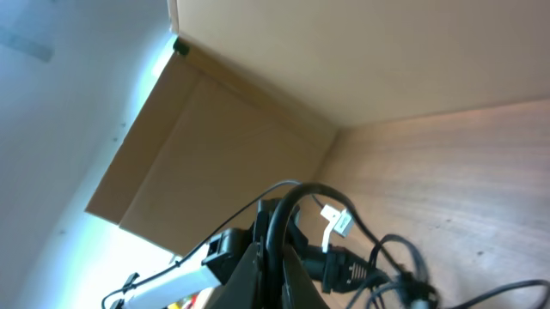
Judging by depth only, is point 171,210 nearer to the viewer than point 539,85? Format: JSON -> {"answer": false}
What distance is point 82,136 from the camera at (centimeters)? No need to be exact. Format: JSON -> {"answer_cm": 123}
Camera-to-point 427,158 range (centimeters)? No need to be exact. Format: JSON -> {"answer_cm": 66}
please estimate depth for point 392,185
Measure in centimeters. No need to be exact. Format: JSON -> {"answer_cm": 72}
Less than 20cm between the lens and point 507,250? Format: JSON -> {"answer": false}
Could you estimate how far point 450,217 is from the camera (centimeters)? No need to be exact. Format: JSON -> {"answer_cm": 53}
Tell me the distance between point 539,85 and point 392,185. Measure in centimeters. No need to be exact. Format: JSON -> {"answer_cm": 35}
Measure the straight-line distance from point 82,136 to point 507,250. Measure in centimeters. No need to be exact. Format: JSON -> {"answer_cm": 146}
